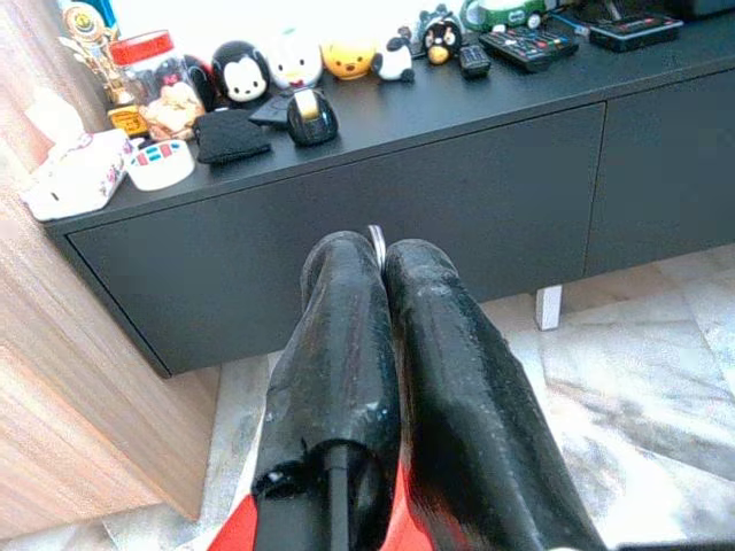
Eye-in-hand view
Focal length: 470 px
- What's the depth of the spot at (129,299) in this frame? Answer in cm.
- Close to 73 cm.
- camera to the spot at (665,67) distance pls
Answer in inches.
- Estimated at 25 in.
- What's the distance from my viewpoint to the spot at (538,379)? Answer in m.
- The spot at (538,379) sits about 0.94 m away.
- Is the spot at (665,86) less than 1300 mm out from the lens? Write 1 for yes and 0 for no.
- 1
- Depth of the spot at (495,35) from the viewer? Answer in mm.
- That's 825 mm.
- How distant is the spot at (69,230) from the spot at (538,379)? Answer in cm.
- That's roughly 87 cm.
